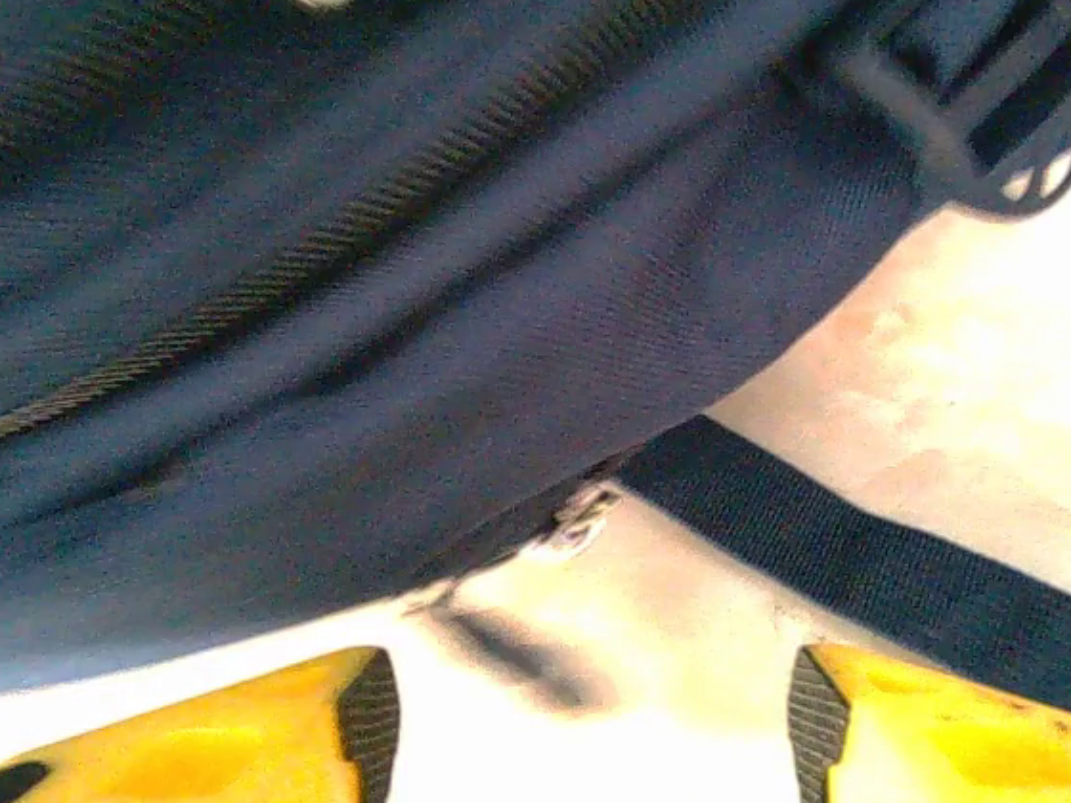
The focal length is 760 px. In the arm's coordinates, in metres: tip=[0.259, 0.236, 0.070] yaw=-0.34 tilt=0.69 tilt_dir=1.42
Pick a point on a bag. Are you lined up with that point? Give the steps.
Bag: pixel (320, 339)
Where the gripper would land if lowered straight down: (642, 639)
Offset right in the image ≈ -0.027 m
Offset up in the image ≈ 0.038 m
Image right, in the arm's axes = (cos(yaw), sin(yaw)) = (cos(-0.34), sin(-0.34)) = (0.943, -0.333)
Image up, in the arm's axes = (-sin(yaw), cos(yaw)) = (0.333, 0.943)
Move = offset right × image right + offset up × image up = -0.027 × (0.943, -0.333) + 0.038 × (0.333, 0.943) = (-0.013, 0.045) m
Goal = tip + move = (0.259, 0.236) + (-0.013, 0.045) = (0.246, 0.281) m
Length of the move = √((-0.013)² + 0.045²) = 0.047 m
Lined up (within 0.02 m)? 0.047 ≥ 0.02, so no
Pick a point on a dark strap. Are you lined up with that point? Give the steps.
Dark strap: pixel (970, 612)
Where the gripper would land if lowered straight down: (642, 639)
Offset right in the image ≈ 0.065 m
Offset up in the image ≈ 0.005 m
Image right, in the arm's axes = (cos(yaw), sin(yaw)) = (cos(-0.34), sin(-0.34)) = (0.943, -0.333)
Image up, in the arm's axes = (-sin(yaw), cos(yaw)) = (0.333, 0.943)
Move = offset right × image right + offset up × image up = 0.065 × (0.943, -0.333) + 0.005 × (0.333, 0.943) = (0.063, -0.017) m
Goal = tip + move = (0.259, 0.236) + (0.063, -0.017) = (0.322, 0.219) m
Length of the move = √(0.063² + (-0.017)²) = 0.065 m
Lined up (within 0.02 m)? 0.065 ≥ 0.02, so no
